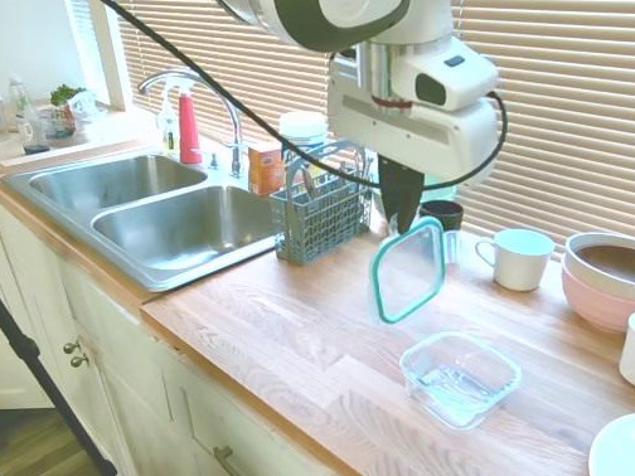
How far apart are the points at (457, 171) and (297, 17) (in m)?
0.197
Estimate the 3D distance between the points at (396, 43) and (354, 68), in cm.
10.0
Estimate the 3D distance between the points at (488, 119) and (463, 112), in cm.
2.9
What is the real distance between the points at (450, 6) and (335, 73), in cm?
13.9
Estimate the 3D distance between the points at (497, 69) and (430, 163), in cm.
9.9
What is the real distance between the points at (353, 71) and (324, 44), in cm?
14.1
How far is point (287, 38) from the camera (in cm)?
37.5
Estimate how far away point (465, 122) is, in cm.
41.7
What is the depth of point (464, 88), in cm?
40.2
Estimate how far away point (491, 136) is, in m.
0.442
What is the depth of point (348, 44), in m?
0.376
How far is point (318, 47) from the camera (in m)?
0.369
